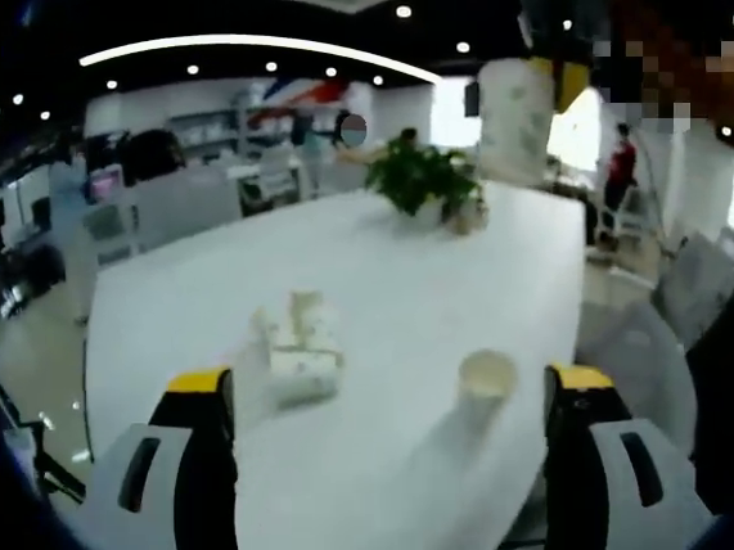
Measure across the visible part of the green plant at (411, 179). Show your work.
True size ≈ 37.8 cm
Endpoints: (367, 172), (479, 190)
Size in the image = sqrt((479 - 367)^2 + (190 - 172)^2) = 113 px
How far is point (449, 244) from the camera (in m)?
0.817
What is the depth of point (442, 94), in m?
5.215
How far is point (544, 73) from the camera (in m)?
0.145
